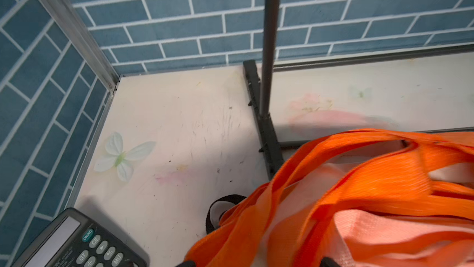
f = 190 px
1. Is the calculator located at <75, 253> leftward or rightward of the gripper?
The calculator located at <75, 253> lies to the gripper's left.
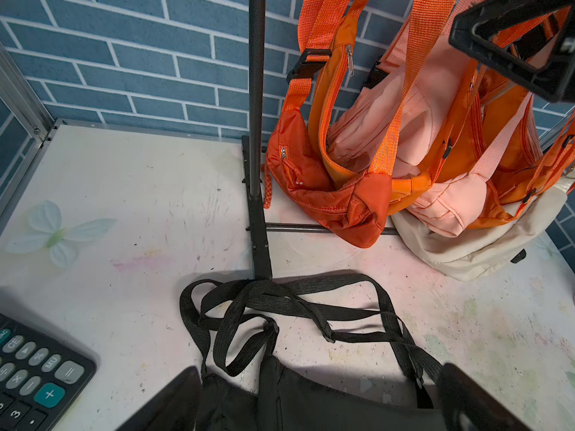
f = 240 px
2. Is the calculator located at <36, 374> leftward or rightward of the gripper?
The calculator located at <36, 374> lies to the gripper's left.
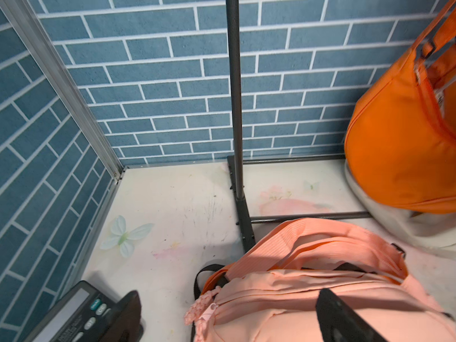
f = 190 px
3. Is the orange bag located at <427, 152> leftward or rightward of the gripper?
The orange bag located at <427, 152> lies to the gripper's right.
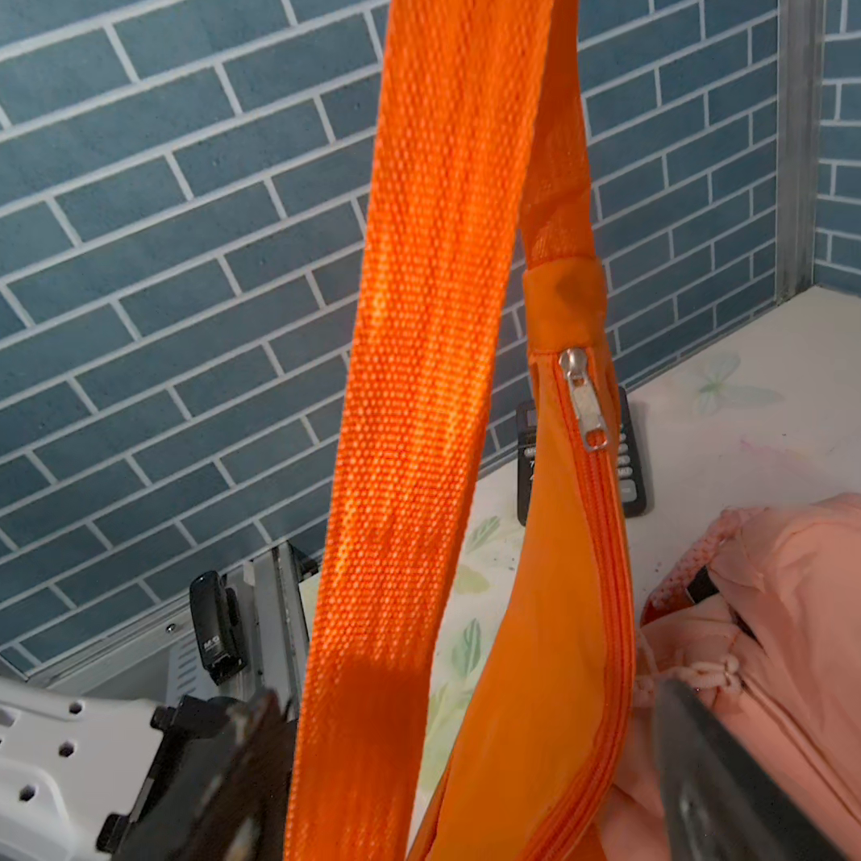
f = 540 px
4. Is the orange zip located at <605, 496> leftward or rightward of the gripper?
The orange zip located at <605, 496> lies to the gripper's right.
